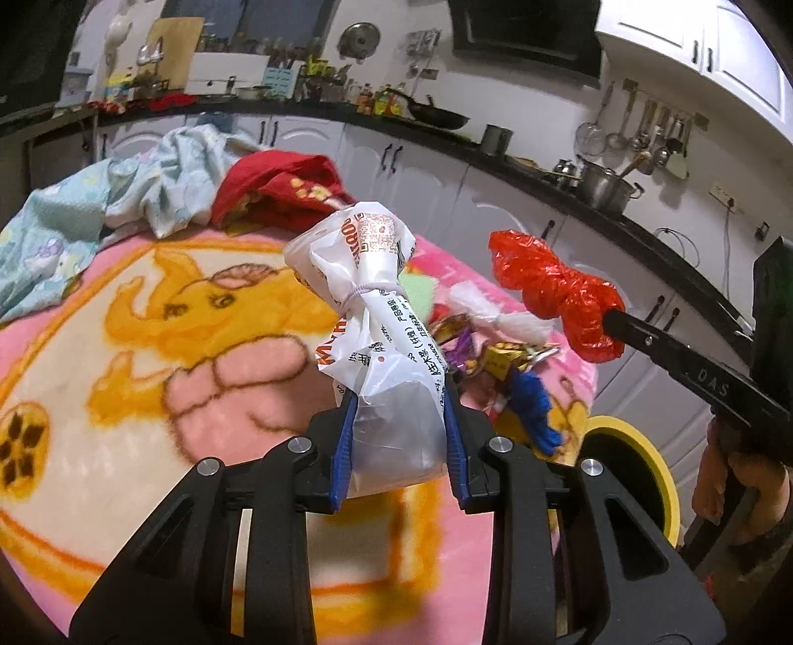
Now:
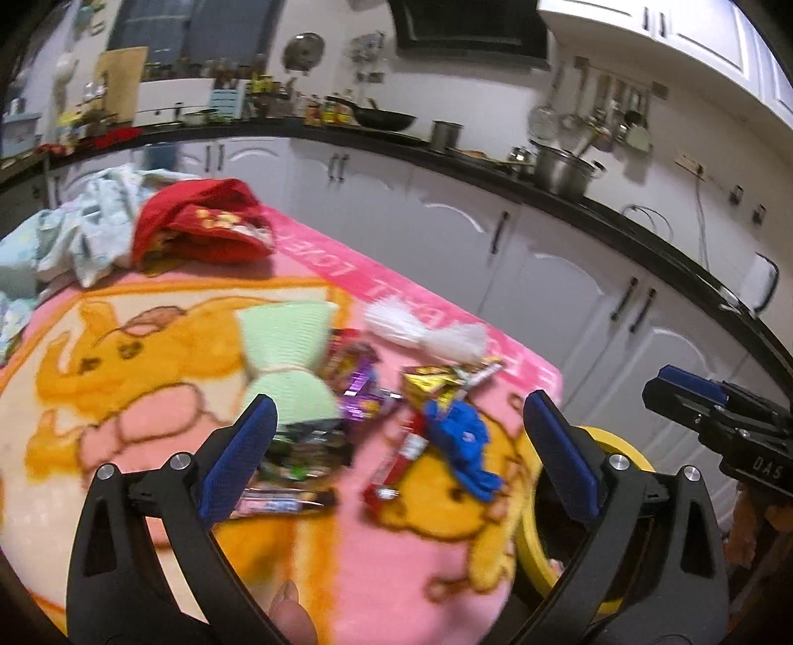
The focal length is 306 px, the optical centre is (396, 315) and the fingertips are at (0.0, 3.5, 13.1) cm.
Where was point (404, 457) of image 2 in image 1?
[494, 410]
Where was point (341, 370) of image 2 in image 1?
[439, 335]
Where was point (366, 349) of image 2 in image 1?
[462, 320]
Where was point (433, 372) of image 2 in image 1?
[507, 347]
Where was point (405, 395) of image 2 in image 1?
[486, 364]
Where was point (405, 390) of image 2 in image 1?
[486, 360]
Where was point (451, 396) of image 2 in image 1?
[524, 367]
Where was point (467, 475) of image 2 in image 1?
[537, 431]
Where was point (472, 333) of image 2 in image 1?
[537, 319]
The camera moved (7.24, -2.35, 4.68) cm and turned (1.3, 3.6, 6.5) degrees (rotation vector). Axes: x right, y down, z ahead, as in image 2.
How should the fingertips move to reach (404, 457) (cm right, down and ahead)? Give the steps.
Match in image 1: (494, 410)
Lens distortion: too large to triangulate
Depth by eye ≈ 19.9 cm
Right of the camera ≈ 0.6 cm
Down from the camera ≈ 10.0 cm
From the fingertips = (right, down, depth) - fingertips = (0.6, 10.0, 19.9) - (0.0, 3.5, 13.1) = (0.6, 6.5, 6.8) cm
Is that point where the fingertips would close? no
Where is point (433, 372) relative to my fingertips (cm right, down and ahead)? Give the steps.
Match in image 1: (507, 347)
Lens distortion: too large to triangulate
Depth by eye ≈ 27.9 cm
Right of the camera = (x - centre x) · depth / focal length = (433 - 396) · 27.9 / 306 = 3.4 cm
Down from the camera = (y - centre y) · depth / focal length = (372 - 315) · 27.9 / 306 = 5.2 cm
From the fingertips = (right, down, depth) - fingertips = (3.4, 5.2, 27.9) - (0.0, 3.5, 13.1) = (3.4, 1.7, 14.8) cm
Is that point where the fingertips would close? no
